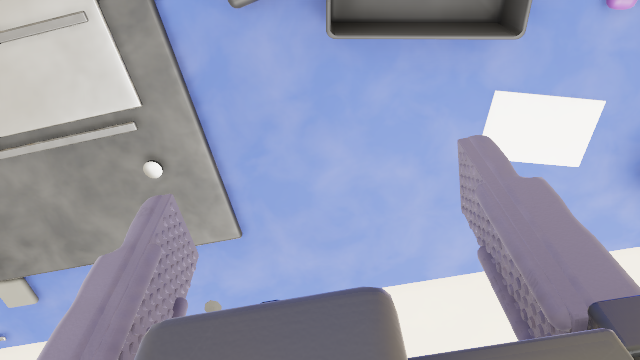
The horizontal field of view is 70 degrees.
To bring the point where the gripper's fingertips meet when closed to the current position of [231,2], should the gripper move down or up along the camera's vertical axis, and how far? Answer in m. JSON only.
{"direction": "up", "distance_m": 0.130}

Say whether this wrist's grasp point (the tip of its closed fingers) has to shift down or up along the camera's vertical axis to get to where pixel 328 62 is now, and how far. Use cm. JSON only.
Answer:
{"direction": "up", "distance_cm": 9.8}

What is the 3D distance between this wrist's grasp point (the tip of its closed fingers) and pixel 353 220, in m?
0.27

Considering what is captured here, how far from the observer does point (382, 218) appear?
1.396 ft

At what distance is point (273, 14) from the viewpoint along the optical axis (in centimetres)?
33.8

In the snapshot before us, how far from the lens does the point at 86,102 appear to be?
36.1cm

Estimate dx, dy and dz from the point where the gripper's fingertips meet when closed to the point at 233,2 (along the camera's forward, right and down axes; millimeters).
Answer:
(160, -60, -130)

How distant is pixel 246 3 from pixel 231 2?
0.01 metres

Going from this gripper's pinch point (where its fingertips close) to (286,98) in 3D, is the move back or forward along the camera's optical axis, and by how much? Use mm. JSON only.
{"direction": "forward", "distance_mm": 211}

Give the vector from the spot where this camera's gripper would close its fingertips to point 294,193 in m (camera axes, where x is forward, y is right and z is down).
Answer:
(0.255, -0.023, 0.005)

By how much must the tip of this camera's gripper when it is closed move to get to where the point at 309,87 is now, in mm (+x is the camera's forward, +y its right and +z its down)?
(207, -8, -80)

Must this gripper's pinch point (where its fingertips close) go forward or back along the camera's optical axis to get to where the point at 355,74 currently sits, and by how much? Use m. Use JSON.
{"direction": "forward", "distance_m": 0.201}

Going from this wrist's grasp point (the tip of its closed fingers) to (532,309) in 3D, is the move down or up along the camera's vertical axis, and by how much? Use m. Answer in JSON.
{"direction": "down", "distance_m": 0.022}

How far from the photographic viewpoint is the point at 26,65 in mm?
347

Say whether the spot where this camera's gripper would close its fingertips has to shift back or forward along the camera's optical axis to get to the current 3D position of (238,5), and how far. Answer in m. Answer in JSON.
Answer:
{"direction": "forward", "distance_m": 0.161}

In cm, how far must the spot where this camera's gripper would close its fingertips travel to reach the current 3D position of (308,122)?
22.8

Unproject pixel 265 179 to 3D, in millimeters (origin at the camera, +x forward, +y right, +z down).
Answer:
(407, -48, 0)

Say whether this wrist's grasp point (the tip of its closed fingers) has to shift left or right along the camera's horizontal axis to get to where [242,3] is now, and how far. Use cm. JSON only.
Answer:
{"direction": "left", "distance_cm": 5.3}
